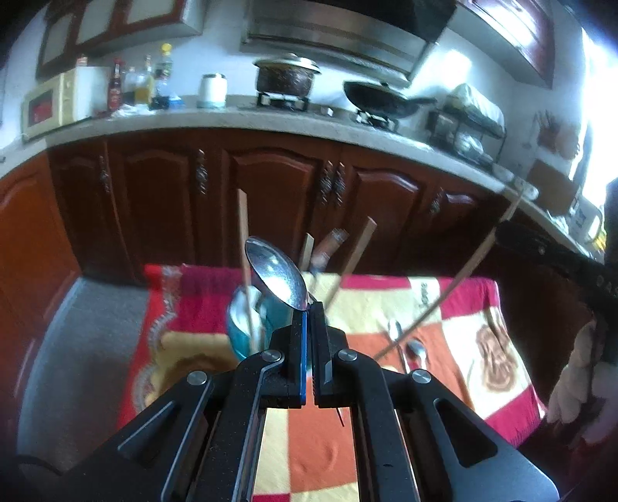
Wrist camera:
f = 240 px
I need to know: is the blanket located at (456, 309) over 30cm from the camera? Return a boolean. true
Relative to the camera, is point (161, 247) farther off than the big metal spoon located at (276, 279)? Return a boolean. true
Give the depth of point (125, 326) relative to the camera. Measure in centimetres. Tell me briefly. Seen from the camera, point (125, 326) lies at a depth of 78.6cm.
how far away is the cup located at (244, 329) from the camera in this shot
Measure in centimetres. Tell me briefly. The distance between the lens and the cup located at (244, 329) is 25.8cm.
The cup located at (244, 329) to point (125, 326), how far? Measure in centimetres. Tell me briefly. The distance from the cup located at (244, 329) to point (125, 326) is 92.0cm.
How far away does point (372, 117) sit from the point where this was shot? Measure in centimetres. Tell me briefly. From the lens, point (372, 117) is about 86.3cm away.
